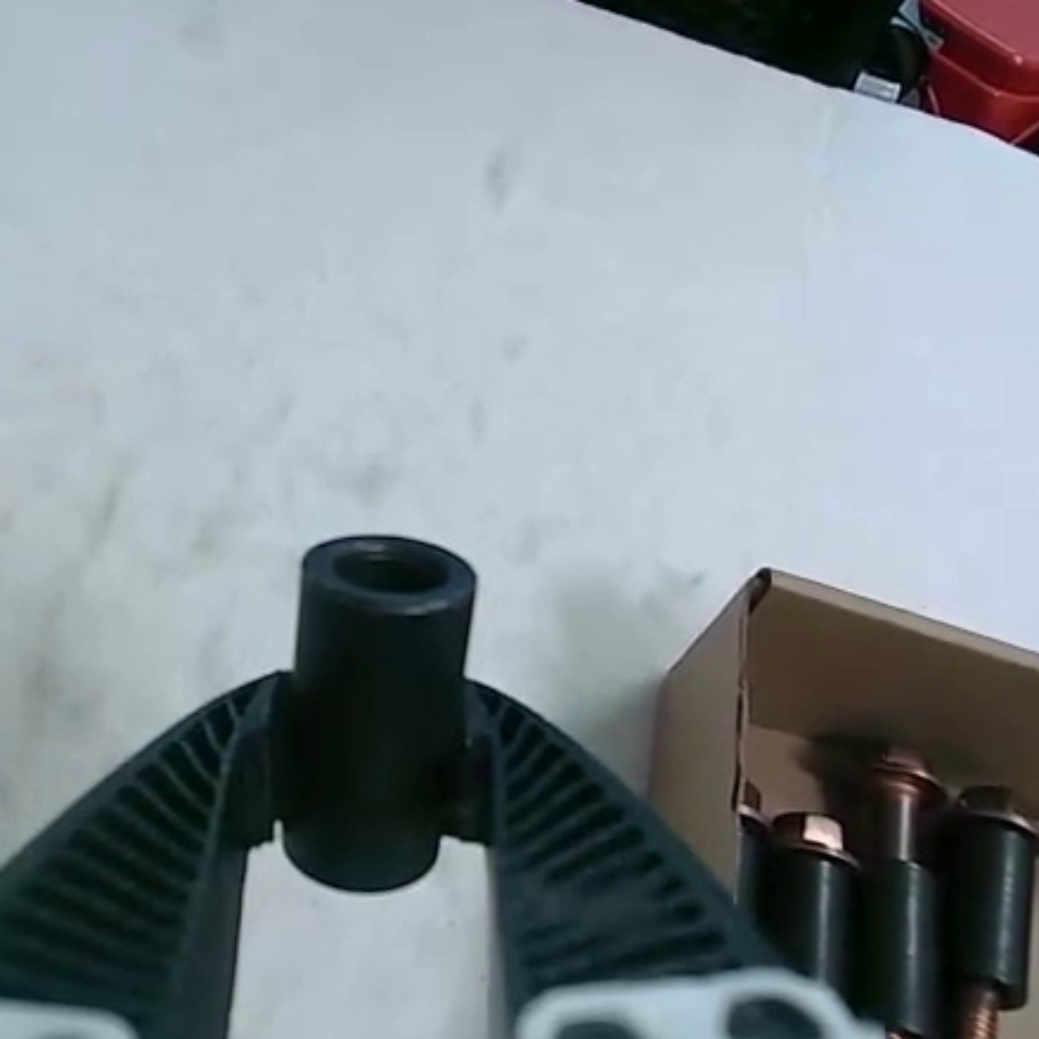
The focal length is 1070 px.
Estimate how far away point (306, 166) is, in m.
0.336
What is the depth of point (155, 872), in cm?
9.5
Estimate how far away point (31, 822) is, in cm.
20.8
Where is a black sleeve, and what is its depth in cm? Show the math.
Position in the image: (377, 678)
Edge pixels: (371, 535), (381, 890)
Span in the image = √((381 - 371)² + (890 - 535)²) = 355 px
Real span ≈ 4.3 cm
Distance = focal length · real span / span in the image = 1070 · 4.3 / 355 = 13.0 cm
